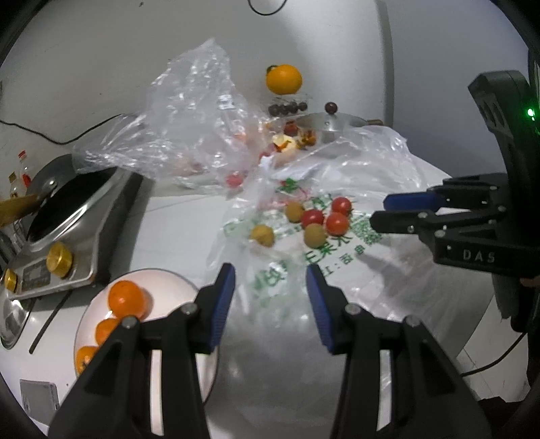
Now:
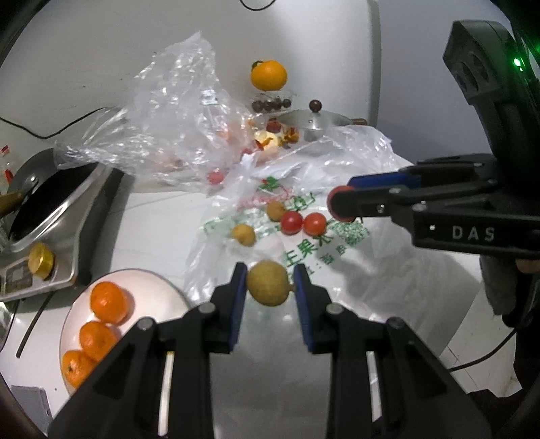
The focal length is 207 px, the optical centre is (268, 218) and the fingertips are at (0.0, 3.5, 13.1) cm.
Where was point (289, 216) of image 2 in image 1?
[308, 217]
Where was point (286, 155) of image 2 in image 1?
[304, 157]
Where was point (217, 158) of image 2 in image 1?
[235, 161]
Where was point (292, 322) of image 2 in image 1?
[308, 322]
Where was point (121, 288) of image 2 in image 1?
[140, 287]
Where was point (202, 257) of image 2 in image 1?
[222, 258]
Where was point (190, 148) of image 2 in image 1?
[209, 151]
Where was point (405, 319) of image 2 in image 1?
[422, 318]
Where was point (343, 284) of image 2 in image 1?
[361, 284]
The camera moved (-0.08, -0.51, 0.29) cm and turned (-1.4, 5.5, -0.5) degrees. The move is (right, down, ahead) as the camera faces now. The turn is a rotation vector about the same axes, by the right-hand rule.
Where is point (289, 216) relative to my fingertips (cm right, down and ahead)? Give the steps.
In image 1: (308, 217)
Lens distortion: small
Without the rotation = (308, 217) rotated by (1.4, -5.5, 0.5) degrees = (288, 212)
Parallax in y = 212 − 216 = -4 px, too small to triangulate
Depth ≈ 24.4 cm
Right of the camera = (x − centre x) × depth ÷ focal length = (289 − 268) × 24.4 ÷ 207 = 2.5 cm
Down from the camera = (y − centre y) × depth ÷ focal length = (216 − 218) × 24.4 ÷ 207 = -0.2 cm
From the fingertips = (right, down, depth) − fingertips = (2.5, -0.2, 24.4) − (0.0, 3.5, 13.1) = (2.5, -3.7, 11.3) cm
Would closing now pinch that exact spot? no
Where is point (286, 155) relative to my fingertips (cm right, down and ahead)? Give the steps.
In image 1: (304, 157)
Lens distortion: small
Without the rotation = (304, 157) rotated by (1.4, -5.5, 0.5) degrees = (285, 152)
Parallax in y = 152 − 155 = -3 px, too small to triangulate
Depth ≈ 27.5 cm
Right of the camera ≈ 2.5 cm
Down from the camera ≈ -8.6 cm
From the fingertips = (right, down, depth) − fingertips = (2.5, -8.6, 27.5) − (0.0, 3.5, 13.1) = (2.5, -12.1, 14.4) cm
Would closing now pinch that exact spot? no
